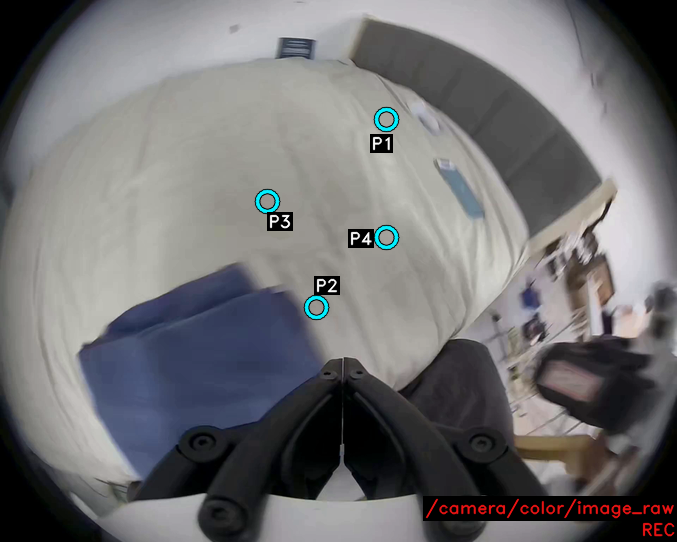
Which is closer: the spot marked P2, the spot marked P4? The spot marked P2.
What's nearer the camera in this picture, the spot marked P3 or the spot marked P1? The spot marked P3.
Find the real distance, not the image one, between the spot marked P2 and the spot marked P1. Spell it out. Forty-five centimetres.
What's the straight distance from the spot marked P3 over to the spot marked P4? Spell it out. Fifteen centimetres.
